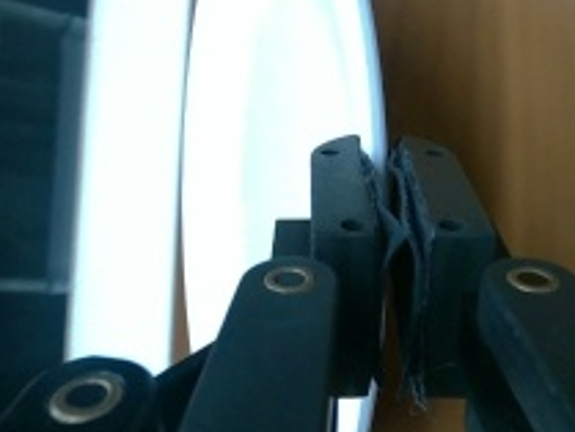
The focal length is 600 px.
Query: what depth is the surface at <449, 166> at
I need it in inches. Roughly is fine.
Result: It's roughly 4 inches from the lens.
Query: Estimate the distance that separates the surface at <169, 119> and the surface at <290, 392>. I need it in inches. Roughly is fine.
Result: My estimate is 12 inches.
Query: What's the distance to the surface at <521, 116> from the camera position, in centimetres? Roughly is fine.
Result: Close to 15 centimetres.
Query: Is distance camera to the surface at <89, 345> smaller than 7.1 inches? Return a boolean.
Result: false
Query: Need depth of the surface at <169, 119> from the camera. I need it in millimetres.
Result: Estimated at 354 millimetres.
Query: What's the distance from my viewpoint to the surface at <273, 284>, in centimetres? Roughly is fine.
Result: Approximately 8 centimetres.
